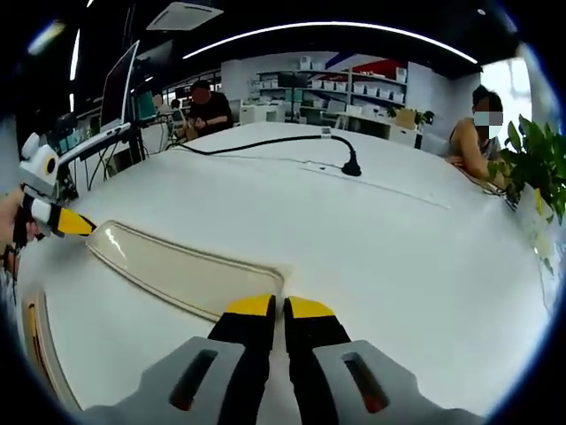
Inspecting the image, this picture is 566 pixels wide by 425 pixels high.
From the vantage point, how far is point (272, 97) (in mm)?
4251

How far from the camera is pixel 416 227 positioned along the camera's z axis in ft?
0.624

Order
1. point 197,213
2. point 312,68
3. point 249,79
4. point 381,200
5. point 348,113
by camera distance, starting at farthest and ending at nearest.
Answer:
point 249,79
point 312,68
point 348,113
point 381,200
point 197,213

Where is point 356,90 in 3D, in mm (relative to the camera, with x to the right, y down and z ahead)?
(1772, -2835, 3409)

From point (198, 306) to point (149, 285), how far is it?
0.172 ft

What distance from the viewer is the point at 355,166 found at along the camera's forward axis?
30.4cm

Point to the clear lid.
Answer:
(181, 270)

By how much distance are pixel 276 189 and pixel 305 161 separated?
140 millimetres

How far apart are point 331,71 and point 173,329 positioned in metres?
4.998

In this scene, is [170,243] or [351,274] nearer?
[351,274]

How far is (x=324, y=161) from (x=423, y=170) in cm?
29.9

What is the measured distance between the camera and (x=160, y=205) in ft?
0.729

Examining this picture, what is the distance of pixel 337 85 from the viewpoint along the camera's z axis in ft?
11.670

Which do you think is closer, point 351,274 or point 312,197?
point 351,274

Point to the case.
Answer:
(37, 342)

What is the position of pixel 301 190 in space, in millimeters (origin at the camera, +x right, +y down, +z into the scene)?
(28, -30, 259)

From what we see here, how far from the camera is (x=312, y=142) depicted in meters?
0.508

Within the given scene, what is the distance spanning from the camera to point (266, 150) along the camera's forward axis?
16.97 inches

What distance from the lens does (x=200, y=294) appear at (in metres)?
0.123

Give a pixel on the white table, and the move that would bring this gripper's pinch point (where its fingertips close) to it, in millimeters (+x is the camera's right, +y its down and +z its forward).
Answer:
[371, 230], offset (89, -35, 61)
